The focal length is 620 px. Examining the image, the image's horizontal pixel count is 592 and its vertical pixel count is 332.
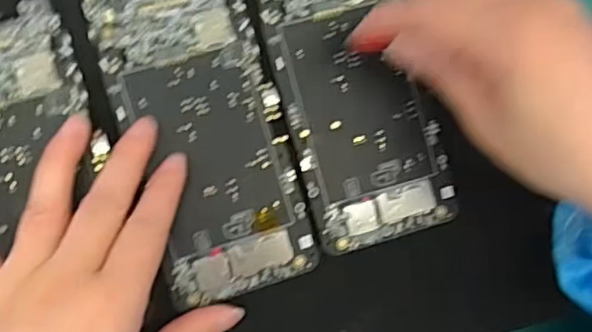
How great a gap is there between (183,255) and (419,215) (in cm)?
11.9

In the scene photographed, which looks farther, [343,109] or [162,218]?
[343,109]

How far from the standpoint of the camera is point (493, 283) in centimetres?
34.4

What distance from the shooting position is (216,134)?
0.29 metres

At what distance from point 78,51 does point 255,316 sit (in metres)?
0.16

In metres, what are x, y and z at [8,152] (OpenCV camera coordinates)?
(-0.130, -0.006, 0.278)

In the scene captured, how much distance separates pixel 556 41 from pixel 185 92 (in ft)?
0.53

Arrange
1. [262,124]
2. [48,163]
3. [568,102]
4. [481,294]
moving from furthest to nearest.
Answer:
[481,294], [262,124], [48,163], [568,102]

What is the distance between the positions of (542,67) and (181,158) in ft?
0.52

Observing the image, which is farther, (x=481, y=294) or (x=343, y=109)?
(x=481, y=294)

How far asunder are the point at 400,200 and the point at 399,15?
3.75 inches

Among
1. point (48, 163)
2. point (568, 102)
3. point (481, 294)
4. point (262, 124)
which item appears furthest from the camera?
point (481, 294)

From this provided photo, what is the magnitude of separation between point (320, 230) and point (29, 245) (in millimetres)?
131

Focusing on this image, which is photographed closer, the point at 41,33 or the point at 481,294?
the point at 41,33

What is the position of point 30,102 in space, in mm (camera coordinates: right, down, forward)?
(-120, -29, 279)

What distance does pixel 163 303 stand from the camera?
0.29 m

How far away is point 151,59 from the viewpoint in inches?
11.41

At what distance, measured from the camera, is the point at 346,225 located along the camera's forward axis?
0.995 feet

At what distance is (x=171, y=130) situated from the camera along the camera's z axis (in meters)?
0.29

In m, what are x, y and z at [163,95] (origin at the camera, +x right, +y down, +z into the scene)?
(-0.063, -0.033, 0.291)

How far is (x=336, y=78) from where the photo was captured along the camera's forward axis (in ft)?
1.00

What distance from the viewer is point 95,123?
11.27 inches

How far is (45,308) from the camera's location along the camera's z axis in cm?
23.1
